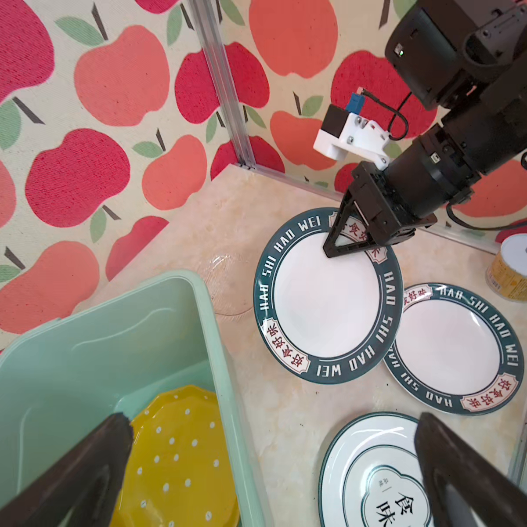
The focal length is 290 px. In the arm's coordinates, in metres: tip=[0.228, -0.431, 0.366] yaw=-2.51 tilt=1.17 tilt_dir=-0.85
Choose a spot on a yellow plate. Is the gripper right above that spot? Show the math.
Yellow plate: pixel (175, 455)
Spot straight below the gripper: (328, 493)
Gap right in the image ~ -0.200 m
Gap up in the image ~ 0.043 m
Image right, in the arm's axes = (cos(yaw), sin(yaw)) = (cos(-2.51), sin(-2.51)) = (-0.807, -0.590)
Image up, in the arm's axes = (-sin(yaw), cos(yaw)) = (0.590, -0.807)
Move = gap right * image right + gap up * image up = -0.200 * (-0.807, -0.590) + 0.043 * (0.590, -0.807) = (0.187, 0.083) m
Target = tip + move = (0.228, -0.431) + (0.187, 0.083) = (0.415, -0.348) m
Length of the move = sqrt(0.187**2 + 0.083**2) = 0.205 m
Lined up (within 0.02 m)? 0.205 >= 0.02, so no
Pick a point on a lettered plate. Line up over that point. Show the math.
Lettered plate: pixel (326, 315)
Spot straight below the gripper: (328, 493)
Gap right in the image ~ 0.025 m
Gap up in the image ~ 0.146 m
Image right, in the arm's axes = (cos(yaw), sin(yaw)) = (cos(-2.51), sin(-2.51)) = (-0.807, -0.590)
Image up, in the arm's axes = (-sin(yaw), cos(yaw)) = (0.590, -0.807)
Move = gap right * image right + gap up * image up = 0.025 * (-0.807, -0.590) + 0.146 * (0.590, -0.807) = (0.066, -0.133) m
Target = tip + move = (0.228, -0.431) + (0.066, -0.133) = (0.294, -0.564) m
Length of the move = sqrt(0.066**2 + (-0.133)**2) = 0.148 m
Lined up before the move (within 0.02 m)? 0.148 >= 0.02, so no
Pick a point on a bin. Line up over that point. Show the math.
Bin: pixel (74, 348)
Spot straight below the gripper: (328, 493)
Gap right in the image ~ -0.293 m
Gap up in the image ~ 0.139 m
Image right, in the arm's axes = (cos(yaw), sin(yaw)) = (cos(-2.51), sin(-2.51)) = (-0.807, -0.590)
Image up, in the arm's axes = (-sin(yaw), cos(yaw)) = (0.590, -0.807)
Move = gap right * image right + gap up * image up = -0.293 * (-0.807, -0.590) + 0.139 * (0.590, -0.807) = (0.318, 0.061) m
Target = tip + move = (0.228, -0.431) + (0.318, 0.061) = (0.546, -0.370) m
Length of the move = sqrt(0.318**2 + 0.061**2) = 0.324 m
Lined up before the move (within 0.02 m)? 0.324 >= 0.02, so no
